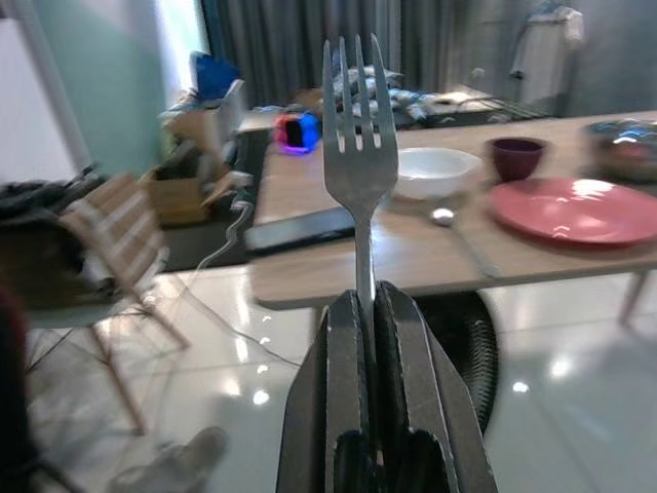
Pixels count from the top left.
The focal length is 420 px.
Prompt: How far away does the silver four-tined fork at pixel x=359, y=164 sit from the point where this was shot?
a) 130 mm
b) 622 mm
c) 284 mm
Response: a) 130 mm

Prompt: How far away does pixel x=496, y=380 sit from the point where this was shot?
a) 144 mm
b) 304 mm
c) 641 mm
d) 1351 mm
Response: c) 641 mm

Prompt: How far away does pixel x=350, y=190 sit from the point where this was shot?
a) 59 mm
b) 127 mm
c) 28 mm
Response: b) 127 mm

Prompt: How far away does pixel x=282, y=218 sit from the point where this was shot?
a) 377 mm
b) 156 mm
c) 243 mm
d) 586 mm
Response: d) 586 mm

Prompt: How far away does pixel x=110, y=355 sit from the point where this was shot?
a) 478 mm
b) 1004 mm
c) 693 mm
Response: b) 1004 mm

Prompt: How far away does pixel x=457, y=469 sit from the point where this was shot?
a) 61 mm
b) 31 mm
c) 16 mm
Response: a) 61 mm

